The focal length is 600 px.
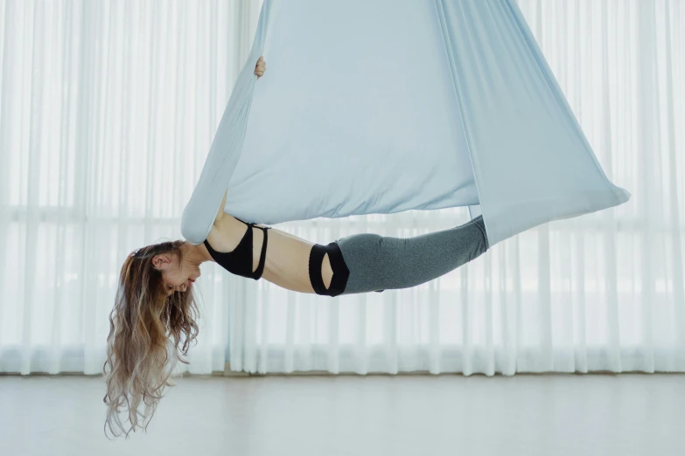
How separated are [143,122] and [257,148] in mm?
1984

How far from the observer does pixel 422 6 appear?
2.45m

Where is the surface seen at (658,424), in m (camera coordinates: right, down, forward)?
(1.66, 1.03, 3.14)

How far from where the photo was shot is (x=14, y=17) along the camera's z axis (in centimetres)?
409

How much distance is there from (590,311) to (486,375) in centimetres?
90

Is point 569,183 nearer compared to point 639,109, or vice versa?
point 569,183

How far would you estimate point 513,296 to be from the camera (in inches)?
167

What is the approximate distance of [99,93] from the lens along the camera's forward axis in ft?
13.5

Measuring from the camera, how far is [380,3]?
250 centimetres

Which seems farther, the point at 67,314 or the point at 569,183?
the point at 67,314

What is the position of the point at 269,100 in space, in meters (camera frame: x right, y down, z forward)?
(-0.30, -0.53, 2.47)

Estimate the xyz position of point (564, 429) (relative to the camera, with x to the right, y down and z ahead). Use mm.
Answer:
(1133, 1029, 3049)

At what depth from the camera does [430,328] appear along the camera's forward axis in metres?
4.15

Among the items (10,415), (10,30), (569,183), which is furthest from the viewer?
(10,30)

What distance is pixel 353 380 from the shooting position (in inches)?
159

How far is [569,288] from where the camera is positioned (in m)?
4.25

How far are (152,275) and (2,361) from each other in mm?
2469

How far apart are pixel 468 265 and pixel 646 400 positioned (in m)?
1.36

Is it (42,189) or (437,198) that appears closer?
(437,198)

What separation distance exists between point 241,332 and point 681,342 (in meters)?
3.14

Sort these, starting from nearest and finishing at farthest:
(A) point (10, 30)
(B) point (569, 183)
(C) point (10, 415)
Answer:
(B) point (569, 183) < (C) point (10, 415) < (A) point (10, 30)

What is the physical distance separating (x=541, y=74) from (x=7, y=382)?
374 cm

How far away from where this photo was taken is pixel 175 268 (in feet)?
7.74
